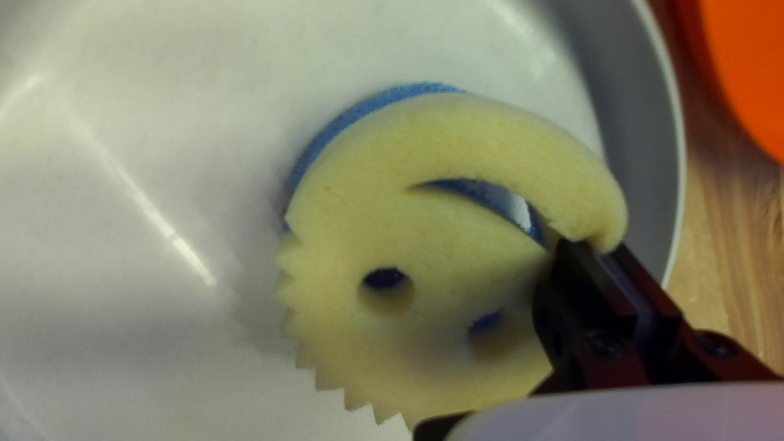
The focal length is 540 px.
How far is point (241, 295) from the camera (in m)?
0.18
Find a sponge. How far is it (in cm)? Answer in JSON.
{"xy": [432, 224], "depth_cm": 13.9}
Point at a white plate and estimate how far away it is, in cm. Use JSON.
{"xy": [108, 361], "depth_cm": 17.7}
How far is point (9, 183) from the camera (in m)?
0.15
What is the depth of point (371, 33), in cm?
15.6
